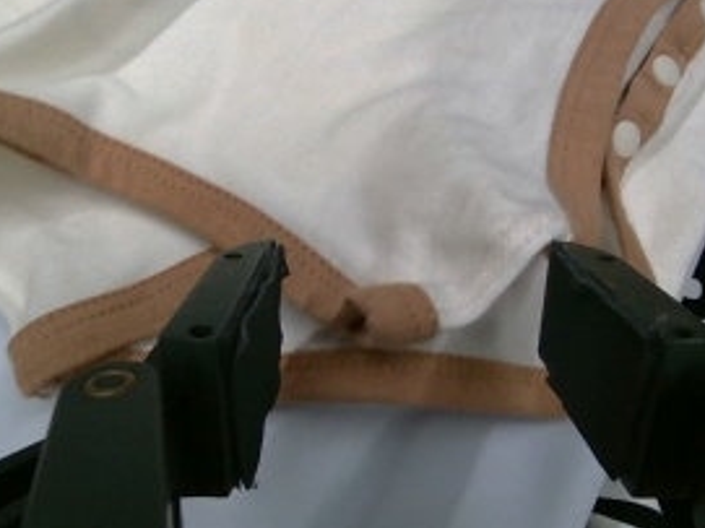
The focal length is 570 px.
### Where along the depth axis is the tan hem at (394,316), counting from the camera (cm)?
10.6 centimetres

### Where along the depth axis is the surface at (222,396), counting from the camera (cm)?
7.0 centimetres

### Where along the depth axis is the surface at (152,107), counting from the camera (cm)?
14.1 centimetres

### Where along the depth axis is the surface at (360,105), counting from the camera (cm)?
13.9 centimetres

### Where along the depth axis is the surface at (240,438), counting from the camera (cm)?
7.3 centimetres

